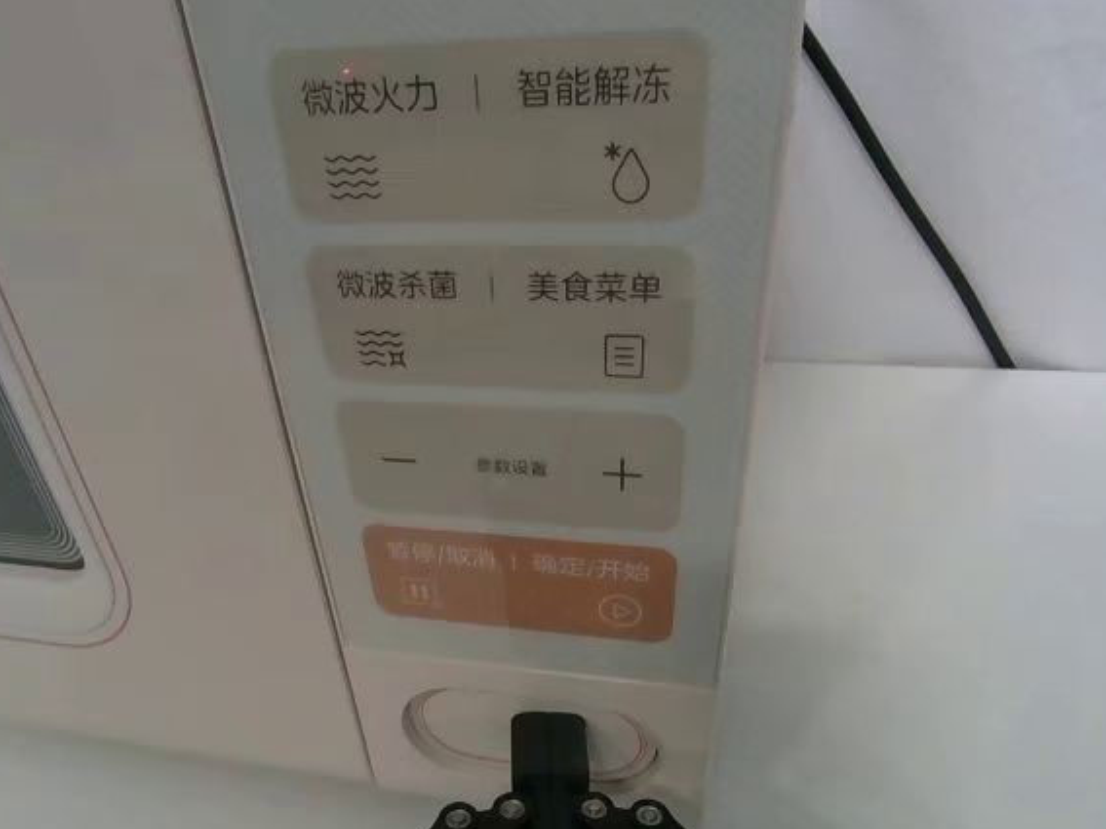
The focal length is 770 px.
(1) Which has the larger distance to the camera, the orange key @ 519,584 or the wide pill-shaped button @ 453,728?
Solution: the wide pill-shaped button
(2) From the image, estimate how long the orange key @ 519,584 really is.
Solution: approx. 5.8 centimeters
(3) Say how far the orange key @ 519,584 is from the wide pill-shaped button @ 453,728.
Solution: approx. 4.9 centimeters
